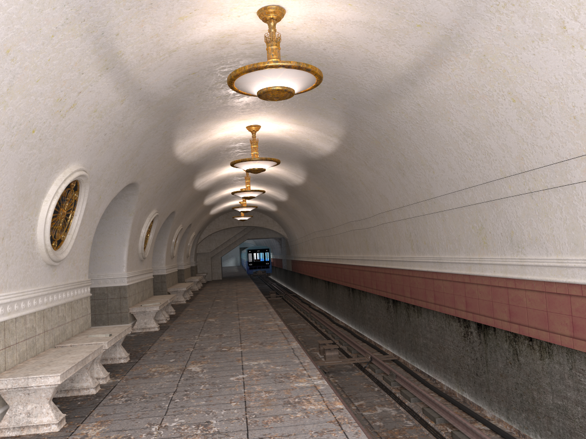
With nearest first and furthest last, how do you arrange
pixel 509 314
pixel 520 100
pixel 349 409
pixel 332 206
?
pixel 520 100
pixel 509 314
pixel 349 409
pixel 332 206

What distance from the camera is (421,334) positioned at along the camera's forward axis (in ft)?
32.0

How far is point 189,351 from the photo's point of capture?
7.94 metres

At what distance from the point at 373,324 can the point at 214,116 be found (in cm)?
713

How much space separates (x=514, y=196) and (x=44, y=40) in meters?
5.06

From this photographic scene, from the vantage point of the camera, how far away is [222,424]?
4408 mm

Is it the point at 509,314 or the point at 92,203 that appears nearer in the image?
the point at 509,314

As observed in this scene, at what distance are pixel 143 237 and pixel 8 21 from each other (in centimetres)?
839

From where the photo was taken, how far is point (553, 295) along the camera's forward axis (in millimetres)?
5476

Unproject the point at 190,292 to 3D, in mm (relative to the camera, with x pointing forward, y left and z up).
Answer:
(19286, 3904, -2795)

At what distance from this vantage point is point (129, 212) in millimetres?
10061

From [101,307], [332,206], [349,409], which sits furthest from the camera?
[332,206]

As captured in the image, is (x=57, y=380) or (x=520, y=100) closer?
(x=57, y=380)

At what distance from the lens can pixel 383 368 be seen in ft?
32.3

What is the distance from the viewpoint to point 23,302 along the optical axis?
5237 millimetres

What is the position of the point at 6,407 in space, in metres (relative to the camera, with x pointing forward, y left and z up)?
(4.70, 2.66, -1.75)

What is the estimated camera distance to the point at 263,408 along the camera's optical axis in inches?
188

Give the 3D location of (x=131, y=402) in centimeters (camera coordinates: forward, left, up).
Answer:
(525, 167, -190)

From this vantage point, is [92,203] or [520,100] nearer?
[520,100]

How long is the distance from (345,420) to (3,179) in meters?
3.65

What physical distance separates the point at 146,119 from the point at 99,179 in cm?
106

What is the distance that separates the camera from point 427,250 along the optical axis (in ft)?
29.2

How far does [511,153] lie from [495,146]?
0.83ft
